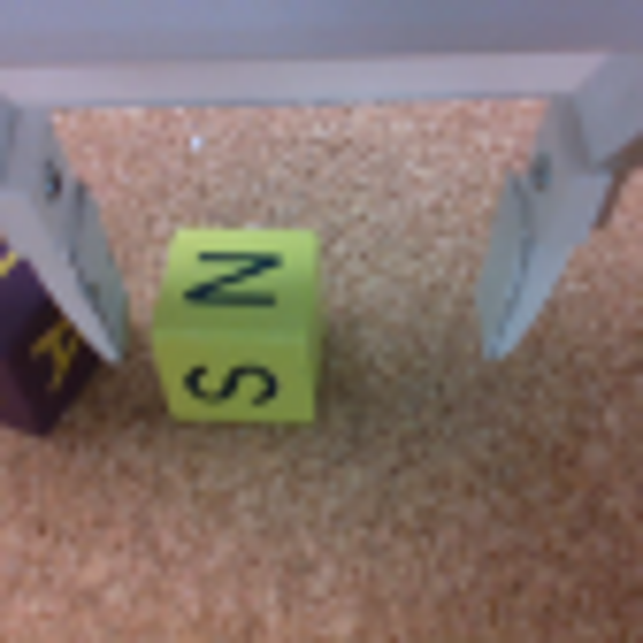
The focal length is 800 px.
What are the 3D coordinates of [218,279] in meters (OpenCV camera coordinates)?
(-0.025, -0.010, 0.183)

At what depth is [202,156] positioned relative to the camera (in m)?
0.27

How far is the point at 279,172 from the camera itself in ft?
0.85

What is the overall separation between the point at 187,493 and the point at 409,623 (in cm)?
5.7

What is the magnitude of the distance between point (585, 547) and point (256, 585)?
7.1 centimetres

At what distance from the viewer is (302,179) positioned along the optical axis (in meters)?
0.26

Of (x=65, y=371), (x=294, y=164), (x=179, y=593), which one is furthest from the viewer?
(x=294, y=164)

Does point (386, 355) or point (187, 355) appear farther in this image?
point (386, 355)

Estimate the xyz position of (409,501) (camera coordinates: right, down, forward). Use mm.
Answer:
(18, 41, 183)

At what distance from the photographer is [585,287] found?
22.5cm

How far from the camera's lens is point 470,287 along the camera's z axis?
0.23m

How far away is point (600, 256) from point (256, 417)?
0.11m

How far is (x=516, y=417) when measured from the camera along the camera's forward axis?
0.20 metres

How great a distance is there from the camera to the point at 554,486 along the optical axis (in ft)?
0.60

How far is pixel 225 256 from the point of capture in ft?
0.62

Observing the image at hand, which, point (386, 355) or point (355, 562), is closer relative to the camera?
point (355, 562)

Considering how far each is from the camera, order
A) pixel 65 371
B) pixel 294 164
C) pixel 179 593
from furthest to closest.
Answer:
pixel 294 164 → pixel 65 371 → pixel 179 593

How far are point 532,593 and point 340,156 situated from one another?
0.500 ft

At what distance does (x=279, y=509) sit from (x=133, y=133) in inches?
5.96

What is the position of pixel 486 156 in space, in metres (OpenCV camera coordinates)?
(0.051, -0.054, 0.263)

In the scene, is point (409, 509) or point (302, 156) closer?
point (409, 509)

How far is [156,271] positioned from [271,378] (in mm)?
68

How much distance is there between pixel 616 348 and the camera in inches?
8.27
